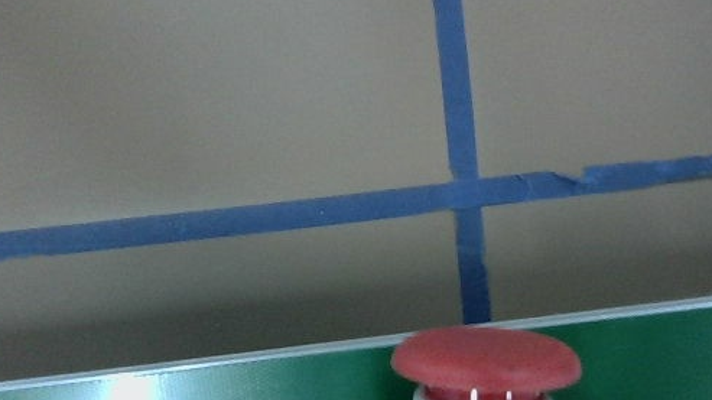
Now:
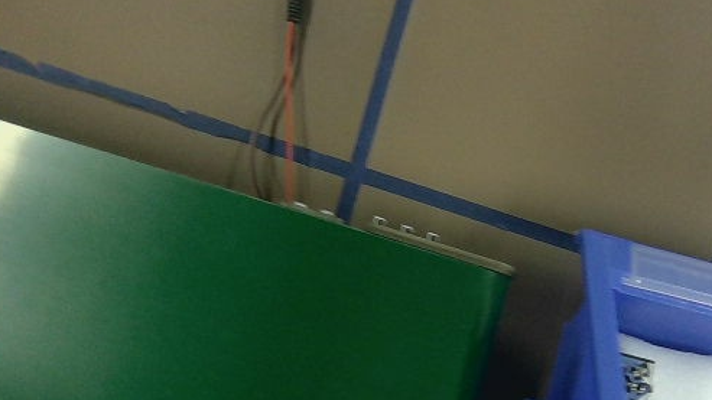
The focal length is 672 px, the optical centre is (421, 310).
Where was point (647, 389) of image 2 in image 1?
out of view
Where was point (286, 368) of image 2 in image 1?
out of view
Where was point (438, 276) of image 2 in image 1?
out of view
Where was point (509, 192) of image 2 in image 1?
out of view
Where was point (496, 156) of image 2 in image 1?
out of view
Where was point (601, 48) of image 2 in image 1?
out of view
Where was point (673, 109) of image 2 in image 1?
out of view
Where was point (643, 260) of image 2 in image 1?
out of view
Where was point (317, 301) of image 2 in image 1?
out of view
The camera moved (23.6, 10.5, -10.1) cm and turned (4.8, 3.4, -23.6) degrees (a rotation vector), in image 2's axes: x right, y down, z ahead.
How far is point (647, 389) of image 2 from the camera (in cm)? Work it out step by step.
Match in image 1: out of view, so can't triangulate
Estimated depth ≈ 39.1 cm
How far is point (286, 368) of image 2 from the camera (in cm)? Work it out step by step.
Match in image 1: out of view, so can't triangulate
Estimated depth ≈ 33.9 cm
